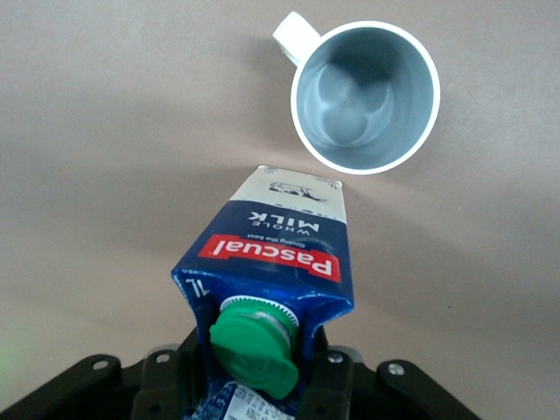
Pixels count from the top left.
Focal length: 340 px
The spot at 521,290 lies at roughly 315 millimeters from the camera.
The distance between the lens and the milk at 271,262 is 123 millimeters.
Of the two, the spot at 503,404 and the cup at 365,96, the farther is the spot at 503,404.
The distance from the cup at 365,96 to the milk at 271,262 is 204 millimeters.
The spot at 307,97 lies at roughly 273 millimeters from the camera.
